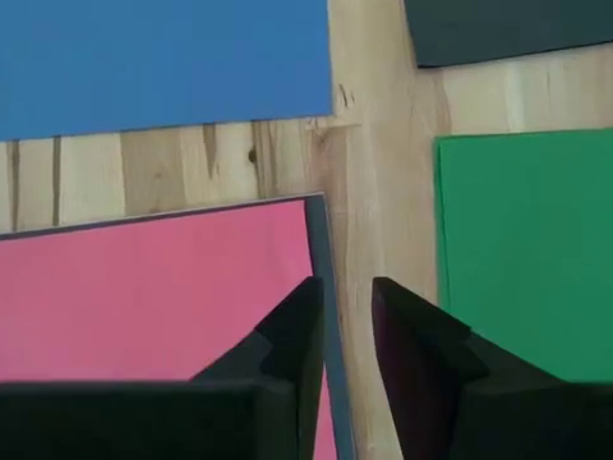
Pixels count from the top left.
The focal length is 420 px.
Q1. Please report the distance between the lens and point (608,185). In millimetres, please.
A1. Somewhere near 253 millimetres.

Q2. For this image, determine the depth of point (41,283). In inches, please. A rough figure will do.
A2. Around 11 inches.

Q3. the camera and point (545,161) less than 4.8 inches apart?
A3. no

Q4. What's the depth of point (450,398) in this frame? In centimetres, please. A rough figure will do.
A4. I'd estimate 6 centimetres.

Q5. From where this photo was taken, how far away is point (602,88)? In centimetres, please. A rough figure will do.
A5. Around 26 centimetres.

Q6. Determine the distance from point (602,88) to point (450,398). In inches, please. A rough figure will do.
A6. Looks like 11 inches.

